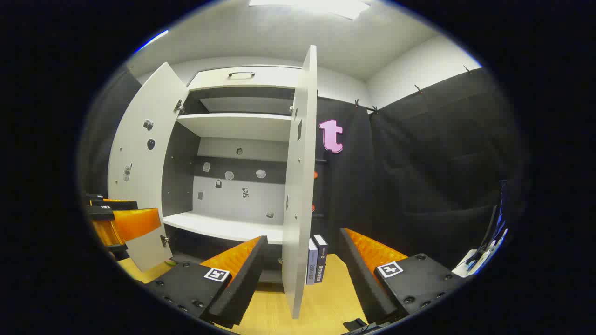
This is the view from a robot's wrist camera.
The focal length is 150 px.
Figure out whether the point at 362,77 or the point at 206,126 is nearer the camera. the point at 206,126
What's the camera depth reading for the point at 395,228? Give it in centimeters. 71.5 cm
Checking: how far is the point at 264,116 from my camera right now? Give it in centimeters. 44.2 cm
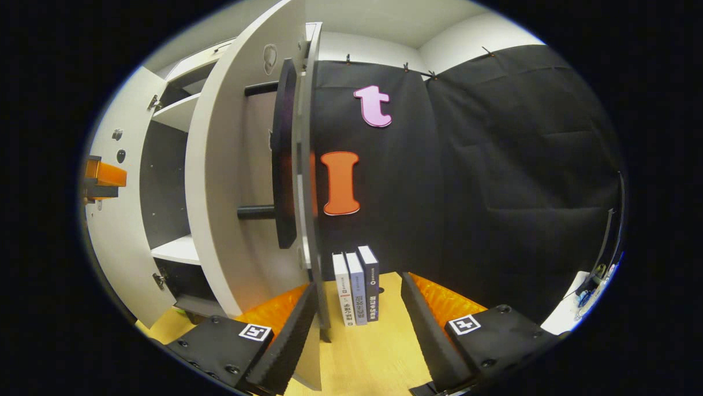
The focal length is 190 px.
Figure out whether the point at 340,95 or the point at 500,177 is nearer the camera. the point at 500,177
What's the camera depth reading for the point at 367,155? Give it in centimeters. 77.7 cm
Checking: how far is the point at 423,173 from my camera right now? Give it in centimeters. 81.2 cm
